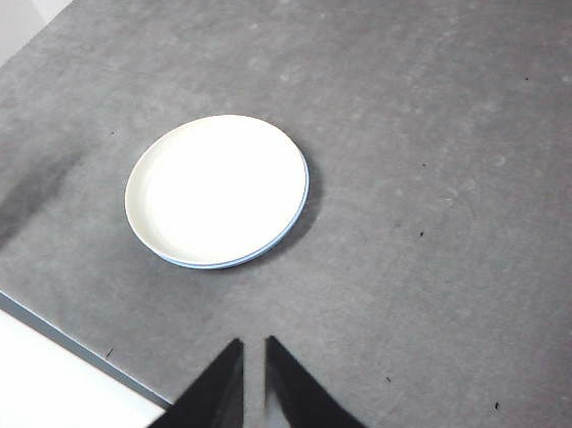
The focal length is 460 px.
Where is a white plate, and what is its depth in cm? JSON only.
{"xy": [215, 187], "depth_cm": 53.5}
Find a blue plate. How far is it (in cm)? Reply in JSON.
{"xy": [298, 207], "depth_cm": 48.1}
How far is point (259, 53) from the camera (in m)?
0.661
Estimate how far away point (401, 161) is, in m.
0.503
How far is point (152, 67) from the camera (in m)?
0.704
